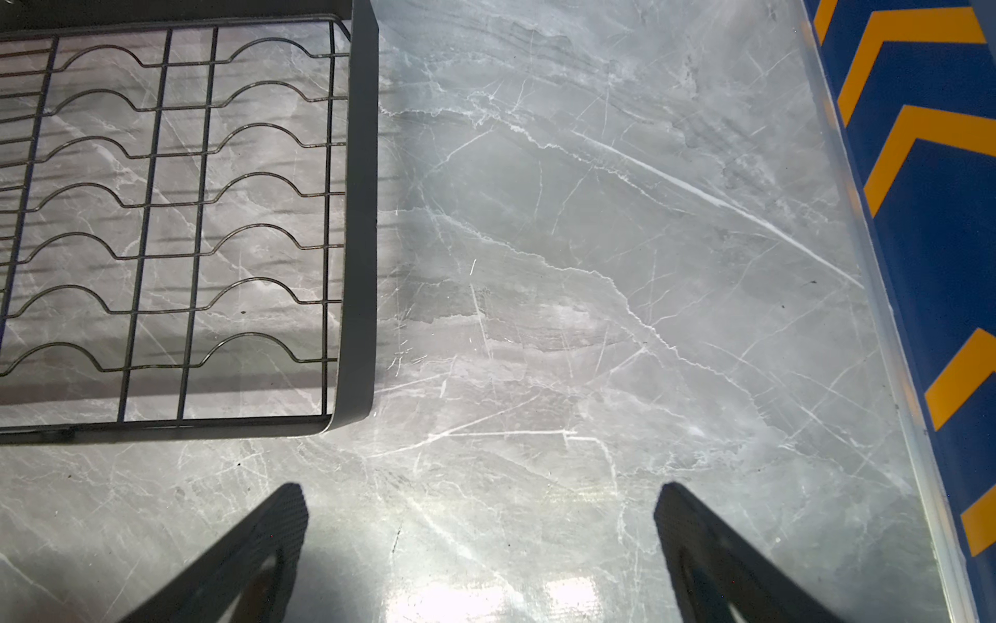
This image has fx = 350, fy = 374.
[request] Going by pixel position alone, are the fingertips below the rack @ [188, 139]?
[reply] yes
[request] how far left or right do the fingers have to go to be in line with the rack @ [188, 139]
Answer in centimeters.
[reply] left: 23.2 cm
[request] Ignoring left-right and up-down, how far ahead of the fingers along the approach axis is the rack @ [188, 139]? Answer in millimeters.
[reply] 227 mm
